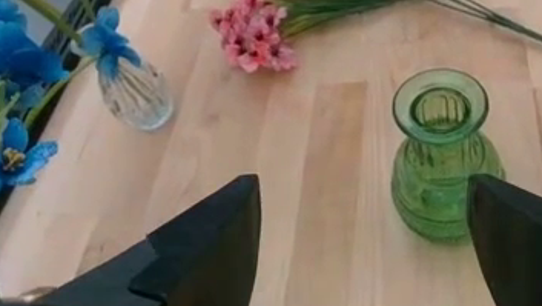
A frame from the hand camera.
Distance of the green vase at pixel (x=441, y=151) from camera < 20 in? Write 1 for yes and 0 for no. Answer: 1
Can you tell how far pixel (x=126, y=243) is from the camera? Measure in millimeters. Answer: 444
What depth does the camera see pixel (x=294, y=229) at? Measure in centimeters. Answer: 39.9
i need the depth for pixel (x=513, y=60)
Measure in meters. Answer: 0.415
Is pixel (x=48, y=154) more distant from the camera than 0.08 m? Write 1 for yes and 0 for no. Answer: 1
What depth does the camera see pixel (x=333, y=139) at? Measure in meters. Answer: 0.433
